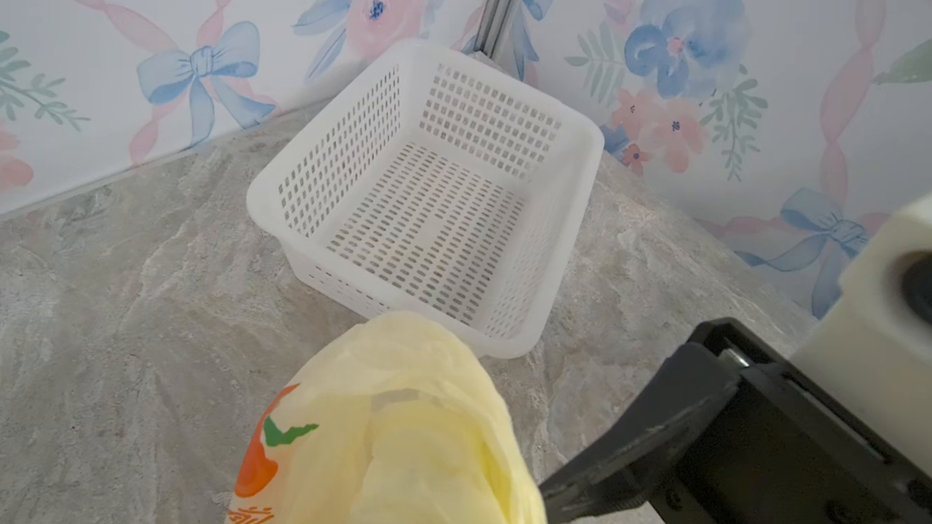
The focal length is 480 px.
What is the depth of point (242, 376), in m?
0.418
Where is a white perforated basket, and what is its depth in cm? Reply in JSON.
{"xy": [339, 174], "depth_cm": 50.8}
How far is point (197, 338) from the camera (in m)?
0.430
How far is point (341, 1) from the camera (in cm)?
59.1
